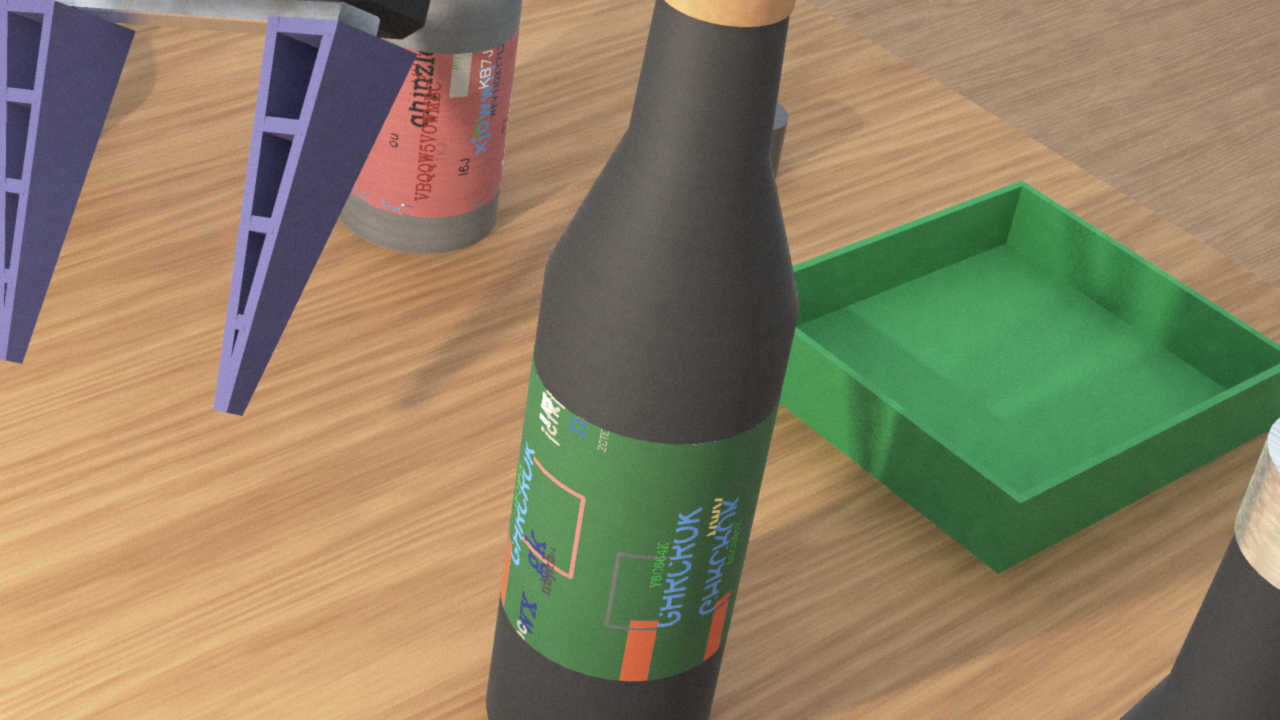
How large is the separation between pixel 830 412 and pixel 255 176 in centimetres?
26.8

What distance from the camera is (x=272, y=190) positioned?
1.597ft

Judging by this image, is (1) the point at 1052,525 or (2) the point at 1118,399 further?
(2) the point at 1118,399

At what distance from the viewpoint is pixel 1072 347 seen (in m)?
0.765

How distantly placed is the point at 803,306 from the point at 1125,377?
0.113m

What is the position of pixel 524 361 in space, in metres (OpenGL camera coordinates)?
(-0.038, 0.000, -0.718)

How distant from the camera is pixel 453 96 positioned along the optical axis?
72.6cm

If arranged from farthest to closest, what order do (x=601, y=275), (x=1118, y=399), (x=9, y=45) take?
1. (x=1118, y=399)
2. (x=9, y=45)
3. (x=601, y=275)

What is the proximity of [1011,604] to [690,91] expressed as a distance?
247 mm

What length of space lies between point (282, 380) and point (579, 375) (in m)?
0.214

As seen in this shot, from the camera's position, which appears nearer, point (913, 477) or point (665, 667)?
point (665, 667)

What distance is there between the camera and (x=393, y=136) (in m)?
0.735

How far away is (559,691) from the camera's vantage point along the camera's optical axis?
554 millimetres

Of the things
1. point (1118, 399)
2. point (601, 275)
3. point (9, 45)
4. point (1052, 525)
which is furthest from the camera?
point (1118, 399)

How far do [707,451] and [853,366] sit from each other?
236 mm

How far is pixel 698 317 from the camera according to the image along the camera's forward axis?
1.602ft

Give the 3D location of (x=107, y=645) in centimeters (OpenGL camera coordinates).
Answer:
(-14.2, -7.6, -58.8)

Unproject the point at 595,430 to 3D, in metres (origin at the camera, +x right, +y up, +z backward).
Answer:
(-0.010, -0.016, -0.507)

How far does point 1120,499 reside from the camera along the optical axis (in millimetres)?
695

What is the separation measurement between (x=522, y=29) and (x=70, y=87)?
15.16 inches

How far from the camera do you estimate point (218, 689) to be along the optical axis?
0.581 m

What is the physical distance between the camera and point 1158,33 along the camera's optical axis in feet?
8.673

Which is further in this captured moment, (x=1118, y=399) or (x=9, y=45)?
(x=1118, y=399)
